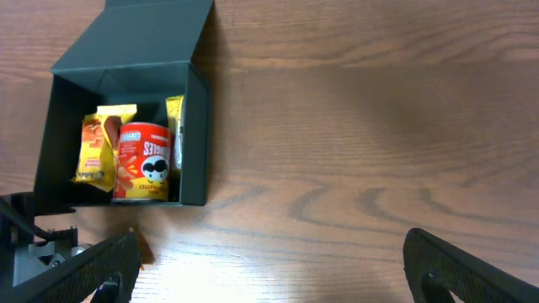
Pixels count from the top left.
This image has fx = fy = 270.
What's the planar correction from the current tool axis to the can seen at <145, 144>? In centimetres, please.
Shift 15.8 cm to the left and 6.7 cm down.
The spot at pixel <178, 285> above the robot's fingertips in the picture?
No.
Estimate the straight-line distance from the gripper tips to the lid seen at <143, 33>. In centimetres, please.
I'd put it at 39.2 cm.
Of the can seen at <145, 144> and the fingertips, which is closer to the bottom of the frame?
The fingertips are nearer the bottom of the frame than the can seen at <145, 144>.
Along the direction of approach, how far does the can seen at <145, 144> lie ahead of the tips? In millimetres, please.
The can seen at <145, 144> is 248 mm ahead.
